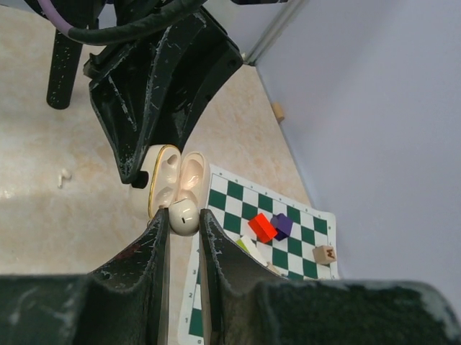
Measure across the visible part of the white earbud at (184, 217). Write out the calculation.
Actual size ≈ 1.7 cm
Opposite edges: (184, 199), (184, 236)
Apparent size = 236 - 199 = 37 px
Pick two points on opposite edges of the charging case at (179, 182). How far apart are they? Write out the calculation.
Actual size ≈ 5.2 cm
Opposite edges: (134, 182), (209, 182)
Apparent size = 209 - 134 = 75 px
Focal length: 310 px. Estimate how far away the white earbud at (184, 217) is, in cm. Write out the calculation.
Depth = focal length * actual size / apparent size = 310 * 1.7 / 37 = 14.2 cm
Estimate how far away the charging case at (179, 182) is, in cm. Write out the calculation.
Depth = focal length * actual size / apparent size = 310 * 5.2 / 75 = 21.5 cm
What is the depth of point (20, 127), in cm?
49.3
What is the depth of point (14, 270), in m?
0.395
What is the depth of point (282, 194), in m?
0.693
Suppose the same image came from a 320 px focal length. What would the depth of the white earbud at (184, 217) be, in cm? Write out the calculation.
Depth = focal length * actual size / apparent size = 320 * 1.7 / 37 = 14.7 cm
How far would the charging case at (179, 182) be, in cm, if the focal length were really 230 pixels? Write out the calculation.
Depth = focal length * actual size / apparent size = 230 * 5.2 / 75 = 15.9 cm
